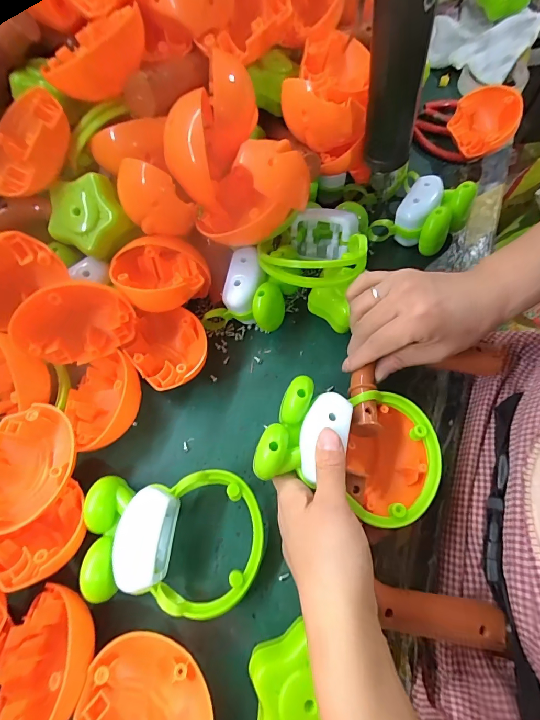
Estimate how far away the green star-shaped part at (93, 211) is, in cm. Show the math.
Edge pixels: (47, 228), (138, 228)
Real size ≈ 7.8 cm
Size in pixels = 138 - 47 = 91 px
Focal length ≈ 360 px
Distance from the camera = focal length * real size / size in pixels = 360 * 7.8 / 91 = 30.9 cm
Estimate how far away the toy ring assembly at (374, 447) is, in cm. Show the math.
Edge pixels: (279, 406), (442, 474)
Real size ≈ 13.6 cm
Size in pixels = sqrt((442 - 279)^2 + (474 - 406)^2) = 177 px
Distance from the camera = focal length * real size / size in pixels = 360 * 13.6 / 177 = 27.7 cm
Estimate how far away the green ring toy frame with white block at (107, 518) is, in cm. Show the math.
Edge pixels: (84, 555), (263, 555)
Real size ≈ 13.4 cm
Size in pixels = 263 - 84 = 179 px
Distance from the camera = focal length * real size / size in pixels = 360 * 13.4 / 179 = 26.9 cm
